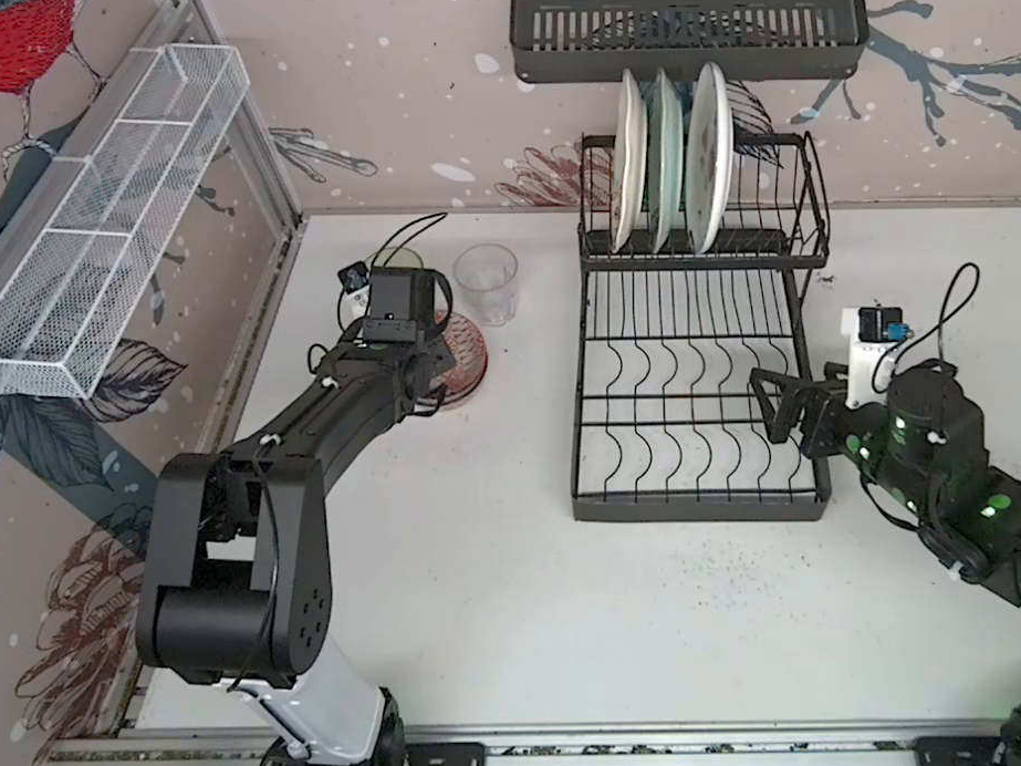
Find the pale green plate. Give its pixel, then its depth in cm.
(665, 133), 78.0 cm
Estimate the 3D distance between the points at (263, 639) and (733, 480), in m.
0.57
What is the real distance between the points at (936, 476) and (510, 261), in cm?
62.4
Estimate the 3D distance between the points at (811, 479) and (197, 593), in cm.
65.8
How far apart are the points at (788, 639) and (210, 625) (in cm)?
58.4
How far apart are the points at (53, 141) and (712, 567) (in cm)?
80.8
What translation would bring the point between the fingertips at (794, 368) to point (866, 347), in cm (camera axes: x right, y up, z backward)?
4.3, 3.0, 10.3
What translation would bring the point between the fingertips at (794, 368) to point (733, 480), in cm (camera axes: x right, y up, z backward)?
-4.8, -14.2, -10.6
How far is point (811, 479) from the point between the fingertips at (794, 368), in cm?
18.8
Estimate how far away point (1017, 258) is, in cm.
117.8
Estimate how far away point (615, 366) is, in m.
1.03
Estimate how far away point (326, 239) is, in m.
1.22
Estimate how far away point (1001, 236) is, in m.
1.21
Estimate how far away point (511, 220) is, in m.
1.25
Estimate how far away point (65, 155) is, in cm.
78.6
